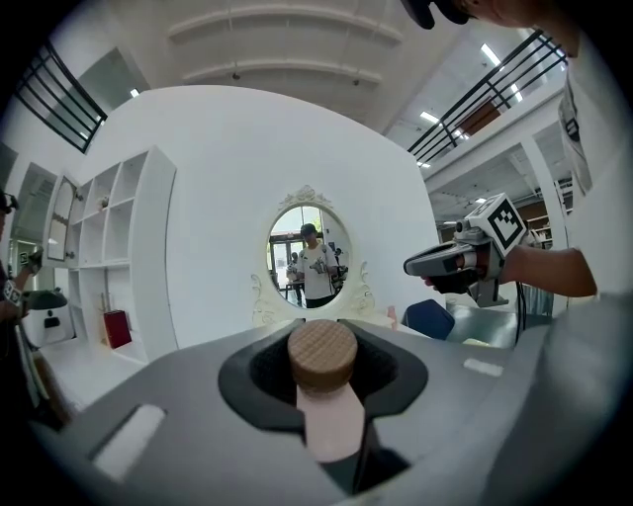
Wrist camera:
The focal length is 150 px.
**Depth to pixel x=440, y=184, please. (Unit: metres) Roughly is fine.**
Roughly 3.18 metres.

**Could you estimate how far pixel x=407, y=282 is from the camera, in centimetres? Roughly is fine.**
Roughly 88 centimetres.

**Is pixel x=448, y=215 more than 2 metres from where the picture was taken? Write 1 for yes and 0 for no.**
1

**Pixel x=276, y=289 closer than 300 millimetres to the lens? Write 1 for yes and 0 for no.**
0

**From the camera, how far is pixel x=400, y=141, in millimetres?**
Roughly 2745 millimetres.

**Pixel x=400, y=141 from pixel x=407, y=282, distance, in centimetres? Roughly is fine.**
Roughly 357 centimetres.

